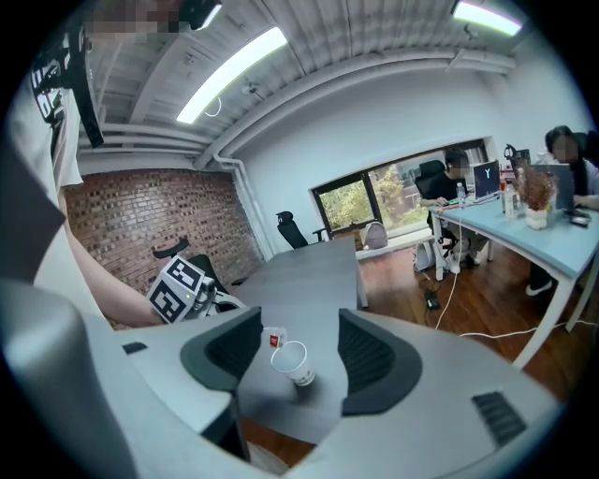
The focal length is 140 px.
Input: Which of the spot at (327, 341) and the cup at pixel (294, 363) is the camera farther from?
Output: Looks like the spot at (327, 341).
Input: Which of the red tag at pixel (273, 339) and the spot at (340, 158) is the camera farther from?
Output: Looks like the spot at (340, 158).
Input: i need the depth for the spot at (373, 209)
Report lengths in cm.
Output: Around 207.1 cm.
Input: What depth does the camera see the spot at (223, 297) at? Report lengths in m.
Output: It's about 0.245 m away.
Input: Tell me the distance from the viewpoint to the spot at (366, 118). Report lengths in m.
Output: I'd say 1.589 m.
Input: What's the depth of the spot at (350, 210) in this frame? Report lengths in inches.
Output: The spot at (350, 210) sits about 87.5 in away.
